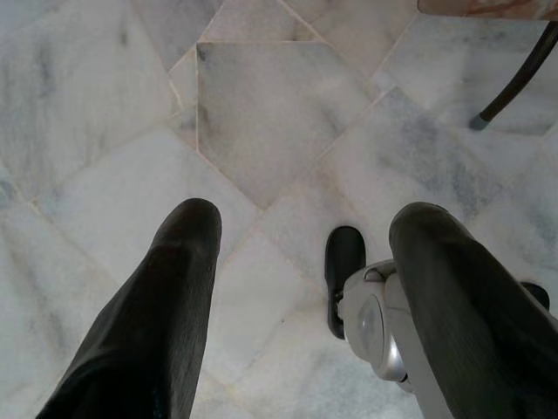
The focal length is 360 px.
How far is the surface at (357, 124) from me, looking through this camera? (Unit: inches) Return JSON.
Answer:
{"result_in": 25.8}
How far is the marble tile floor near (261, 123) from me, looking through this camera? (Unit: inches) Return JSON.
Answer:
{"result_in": 26.2}
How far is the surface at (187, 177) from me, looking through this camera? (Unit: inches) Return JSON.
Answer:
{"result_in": 26.4}
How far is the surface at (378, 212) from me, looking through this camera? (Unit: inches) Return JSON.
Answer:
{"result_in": 25.3}
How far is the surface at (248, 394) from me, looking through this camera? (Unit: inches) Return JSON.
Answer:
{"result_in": 25.2}
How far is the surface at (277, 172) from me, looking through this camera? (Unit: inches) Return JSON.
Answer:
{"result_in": 25.9}
